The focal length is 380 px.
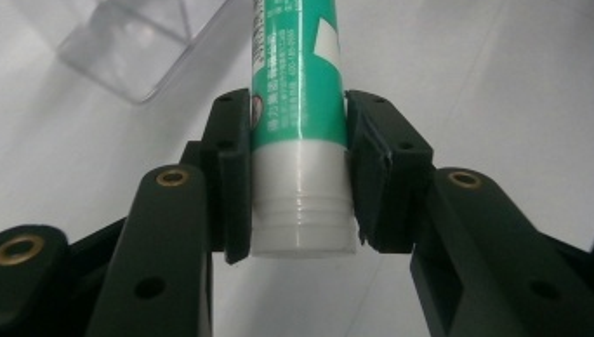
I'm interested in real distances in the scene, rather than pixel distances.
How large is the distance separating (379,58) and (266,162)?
147mm

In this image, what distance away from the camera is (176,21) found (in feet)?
0.65

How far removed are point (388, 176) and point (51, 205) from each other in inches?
6.19

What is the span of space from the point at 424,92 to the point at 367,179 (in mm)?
142

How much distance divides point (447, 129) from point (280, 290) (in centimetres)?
11.5

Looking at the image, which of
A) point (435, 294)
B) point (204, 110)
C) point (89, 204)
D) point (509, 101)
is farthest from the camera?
point (509, 101)

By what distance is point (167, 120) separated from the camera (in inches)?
7.10

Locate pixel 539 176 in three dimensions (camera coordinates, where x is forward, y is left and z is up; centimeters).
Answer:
(19.4, -12.0, -0.4)

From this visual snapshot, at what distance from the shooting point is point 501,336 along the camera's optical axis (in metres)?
0.05

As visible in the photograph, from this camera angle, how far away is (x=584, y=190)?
0.19 meters

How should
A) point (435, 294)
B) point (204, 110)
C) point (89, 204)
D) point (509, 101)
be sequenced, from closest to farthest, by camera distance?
point (435, 294)
point (89, 204)
point (204, 110)
point (509, 101)

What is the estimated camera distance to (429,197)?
70 millimetres

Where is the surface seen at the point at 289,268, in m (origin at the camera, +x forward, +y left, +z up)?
(0.165, 0.004, -0.043)

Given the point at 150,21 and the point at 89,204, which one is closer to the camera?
the point at 89,204

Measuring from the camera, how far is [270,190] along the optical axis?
79mm

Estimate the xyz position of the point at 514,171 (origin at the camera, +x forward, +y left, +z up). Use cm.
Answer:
(19.3, -10.8, -0.1)

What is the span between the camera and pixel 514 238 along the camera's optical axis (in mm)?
59

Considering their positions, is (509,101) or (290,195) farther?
(509,101)

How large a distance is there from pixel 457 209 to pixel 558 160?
171 mm

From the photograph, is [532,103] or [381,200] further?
[532,103]

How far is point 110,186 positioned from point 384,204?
139 mm

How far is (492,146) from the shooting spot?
196 millimetres

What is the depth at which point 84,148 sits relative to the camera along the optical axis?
0.562 ft
